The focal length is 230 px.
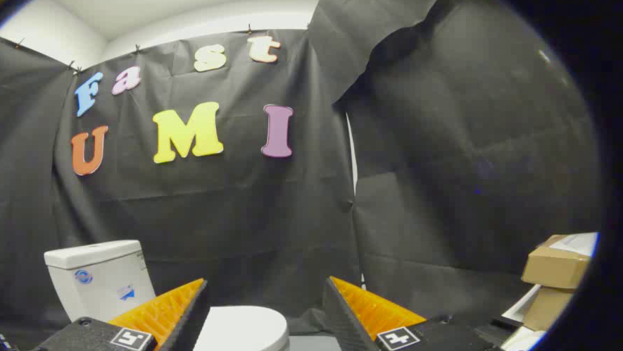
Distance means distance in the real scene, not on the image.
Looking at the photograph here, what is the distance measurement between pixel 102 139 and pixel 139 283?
1.100 metres

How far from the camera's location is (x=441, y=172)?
62.0 centimetres

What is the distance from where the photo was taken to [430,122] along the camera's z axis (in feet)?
2.046

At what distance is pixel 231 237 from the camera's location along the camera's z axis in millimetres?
1081

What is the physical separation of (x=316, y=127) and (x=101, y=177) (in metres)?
1.344

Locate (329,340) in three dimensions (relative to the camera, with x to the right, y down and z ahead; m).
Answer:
(0.153, 0.973, 0.884)

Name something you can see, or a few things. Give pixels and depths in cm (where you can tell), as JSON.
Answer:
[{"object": "toilet lid", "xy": [243, 333]}, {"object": "white tank", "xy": [98, 278], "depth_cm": 34.1}]

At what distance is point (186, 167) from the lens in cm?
106.1

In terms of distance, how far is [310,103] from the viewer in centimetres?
122.9

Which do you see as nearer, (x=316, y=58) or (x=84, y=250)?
(x=84, y=250)

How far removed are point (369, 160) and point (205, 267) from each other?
3.433 ft

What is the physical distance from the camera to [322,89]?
3.992ft

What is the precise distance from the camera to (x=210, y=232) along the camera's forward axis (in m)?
1.060

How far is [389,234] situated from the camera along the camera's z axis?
2.756ft

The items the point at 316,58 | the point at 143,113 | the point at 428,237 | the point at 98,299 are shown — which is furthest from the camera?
the point at 316,58

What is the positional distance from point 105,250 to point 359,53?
1.233 metres

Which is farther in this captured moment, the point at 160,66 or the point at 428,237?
the point at 160,66

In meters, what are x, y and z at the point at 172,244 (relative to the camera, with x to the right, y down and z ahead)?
(-0.747, 0.425, 1.010)
